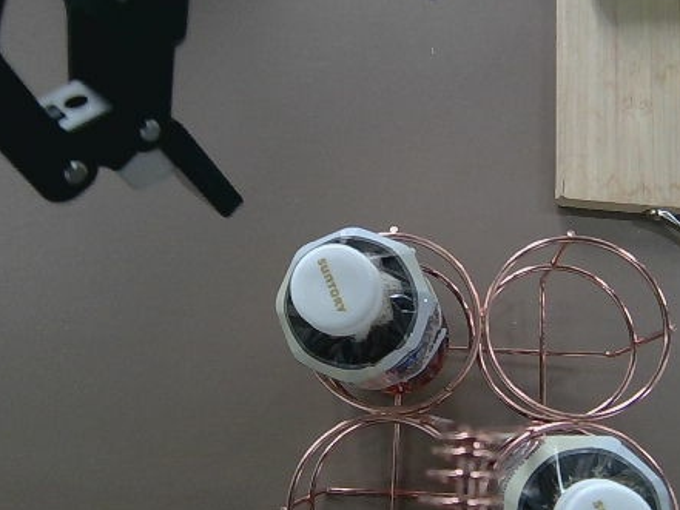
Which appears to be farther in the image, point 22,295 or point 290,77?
point 290,77

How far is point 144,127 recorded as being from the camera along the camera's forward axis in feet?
0.562

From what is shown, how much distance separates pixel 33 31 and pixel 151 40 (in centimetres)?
42.4

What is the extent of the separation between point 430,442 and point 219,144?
0.803 ft

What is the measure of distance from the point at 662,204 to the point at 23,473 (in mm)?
438

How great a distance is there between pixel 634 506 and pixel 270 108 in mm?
363

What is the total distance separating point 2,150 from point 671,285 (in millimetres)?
430

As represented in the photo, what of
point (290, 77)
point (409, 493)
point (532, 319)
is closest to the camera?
point (409, 493)

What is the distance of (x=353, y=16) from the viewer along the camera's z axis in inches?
20.76

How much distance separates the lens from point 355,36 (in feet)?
1.715

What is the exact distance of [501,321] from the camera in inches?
18.20

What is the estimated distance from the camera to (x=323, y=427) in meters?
0.446

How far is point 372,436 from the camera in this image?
1.456 feet

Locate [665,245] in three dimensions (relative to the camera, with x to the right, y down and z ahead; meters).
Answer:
(0.221, -0.006, 0.475)

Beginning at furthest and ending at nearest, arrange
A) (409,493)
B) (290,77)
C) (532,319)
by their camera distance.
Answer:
(290,77), (532,319), (409,493)

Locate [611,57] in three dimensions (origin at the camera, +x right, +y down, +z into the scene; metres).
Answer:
(0.195, -0.142, 0.507)

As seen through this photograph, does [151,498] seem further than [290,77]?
No

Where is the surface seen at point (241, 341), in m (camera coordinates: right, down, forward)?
(-0.063, 0.055, 0.461)

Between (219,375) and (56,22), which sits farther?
(56,22)

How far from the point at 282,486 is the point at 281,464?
13mm

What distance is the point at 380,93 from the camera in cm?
51.0

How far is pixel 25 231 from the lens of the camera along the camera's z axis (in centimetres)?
48.3

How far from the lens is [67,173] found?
0.542ft
